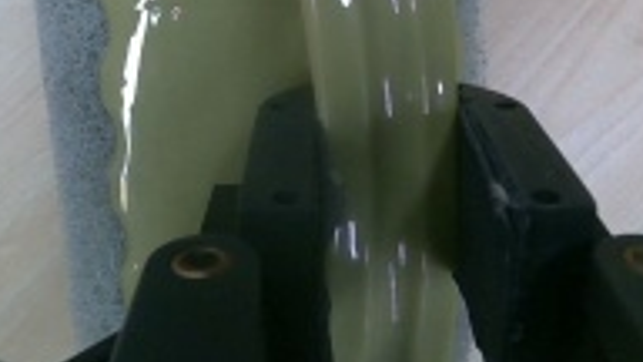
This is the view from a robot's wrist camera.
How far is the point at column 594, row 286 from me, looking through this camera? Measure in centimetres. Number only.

7.4

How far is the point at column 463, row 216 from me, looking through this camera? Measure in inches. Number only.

3.9

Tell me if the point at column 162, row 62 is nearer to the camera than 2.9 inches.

No

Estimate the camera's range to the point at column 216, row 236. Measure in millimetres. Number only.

76

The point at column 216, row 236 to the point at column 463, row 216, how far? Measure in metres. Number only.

0.038

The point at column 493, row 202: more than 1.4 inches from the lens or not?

Yes

